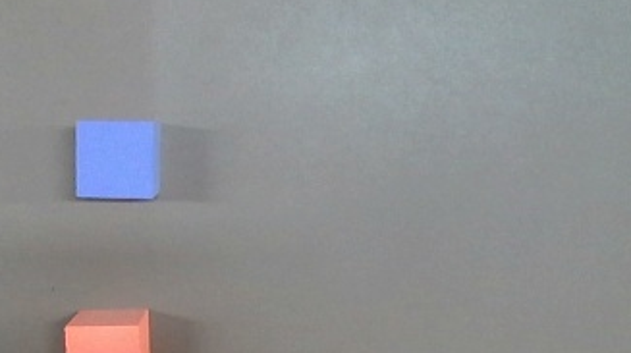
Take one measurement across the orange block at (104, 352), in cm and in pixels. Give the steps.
Actual size: about 6.9 cm
Opposite edges: (66, 352), (149, 352)
Size in pixels = 149 - 66 = 83 px
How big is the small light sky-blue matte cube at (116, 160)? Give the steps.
Actual size: about 6.6 cm
Opposite edges: (76, 160), (159, 160)
Size in pixels = 159 - 76 = 83 px
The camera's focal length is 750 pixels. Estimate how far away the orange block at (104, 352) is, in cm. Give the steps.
Depth = focal length * actual size / size in pixels = 750 * 6.9 / 83 = 62.3 cm
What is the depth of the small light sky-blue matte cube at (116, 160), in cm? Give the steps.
Depth = focal length * actual size / size in pixels = 750 * 6.6 / 83 = 59.6 cm
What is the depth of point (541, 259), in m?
0.64
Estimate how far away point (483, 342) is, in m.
0.66
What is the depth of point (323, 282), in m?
0.66
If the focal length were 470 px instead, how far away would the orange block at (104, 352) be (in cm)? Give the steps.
Depth = focal length * actual size / size in pixels = 470 * 6.9 / 83 = 39.1 cm
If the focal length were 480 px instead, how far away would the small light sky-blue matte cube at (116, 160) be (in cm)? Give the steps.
Depth = focal length * actual size / size in pixels = 480 * 6.6 / 83 = 38.2 cm
